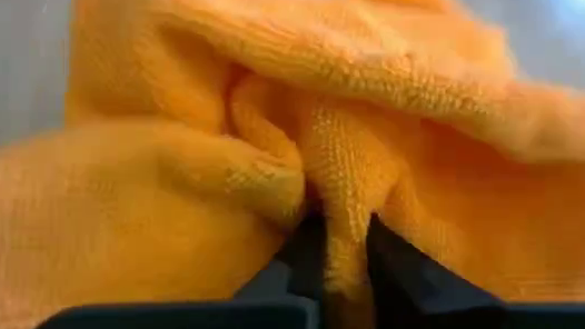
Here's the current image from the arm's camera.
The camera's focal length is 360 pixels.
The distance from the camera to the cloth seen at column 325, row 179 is 3.9 inches.
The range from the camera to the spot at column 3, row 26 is 6.0 inches.
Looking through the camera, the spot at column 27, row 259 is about 3.9 inches away.
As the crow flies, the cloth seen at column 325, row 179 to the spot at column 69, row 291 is 2.9 inches.
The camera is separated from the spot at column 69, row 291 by 3.9 inches.
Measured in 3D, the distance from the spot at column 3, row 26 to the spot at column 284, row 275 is 6.4 inches.
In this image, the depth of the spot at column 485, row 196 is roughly 4.3 inches.
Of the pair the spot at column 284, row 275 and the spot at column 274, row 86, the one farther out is the spot at column 274, row 86.
